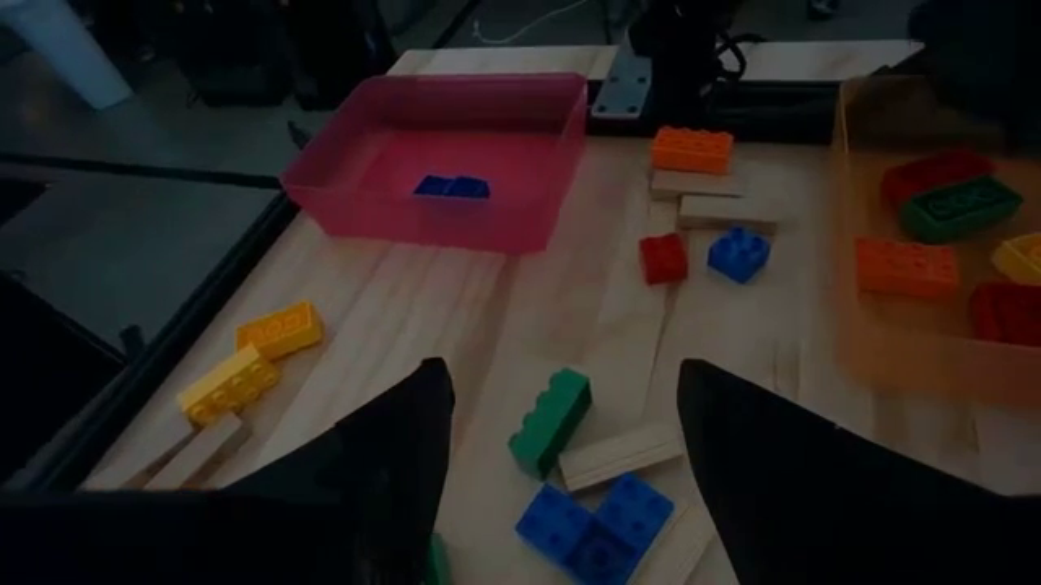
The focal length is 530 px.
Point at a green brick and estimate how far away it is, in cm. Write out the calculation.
Position in the image: (552, 421)
Edge pixels: (522, 468), (583, 376)
Size in the image = sqrt((583 - 522)**2 + (468 - 376)**2) = 110 px
Actual size ~ 6.7 cm
Depth = focal length * actual size / size in the image = 530 * 6.7 / 110 = 32.3 cm
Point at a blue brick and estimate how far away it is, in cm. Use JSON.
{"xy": [594, 519], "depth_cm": 28.8}
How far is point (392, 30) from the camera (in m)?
2.848
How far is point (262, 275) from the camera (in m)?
0.501
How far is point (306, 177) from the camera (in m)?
0.501
